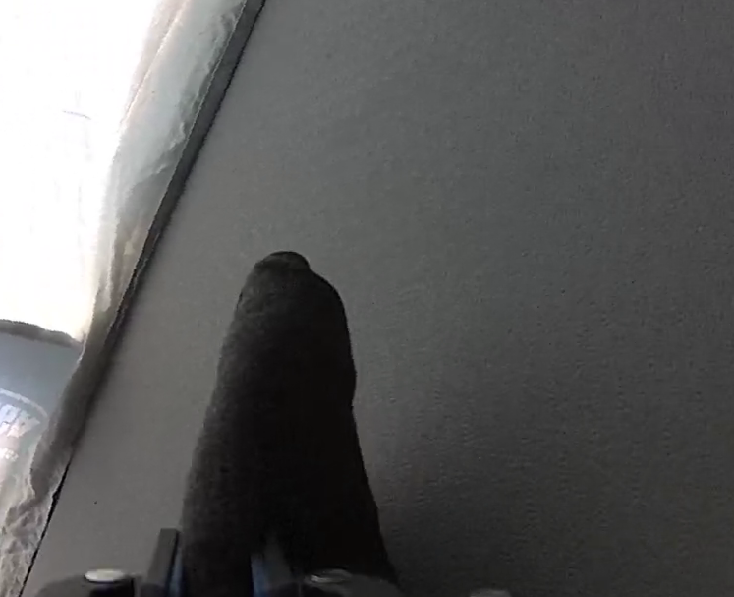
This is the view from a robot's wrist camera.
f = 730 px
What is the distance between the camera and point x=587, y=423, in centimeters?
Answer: I'd estimate 19.6 centimeters.
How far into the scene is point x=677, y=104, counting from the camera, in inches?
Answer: Approximately 7.7 inches.
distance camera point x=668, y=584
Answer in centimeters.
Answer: 16.1 centimeters.
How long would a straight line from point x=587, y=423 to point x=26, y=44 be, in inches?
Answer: Just about 16.0 inches.
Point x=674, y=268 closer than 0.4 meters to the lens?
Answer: yes
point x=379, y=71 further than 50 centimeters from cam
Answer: no
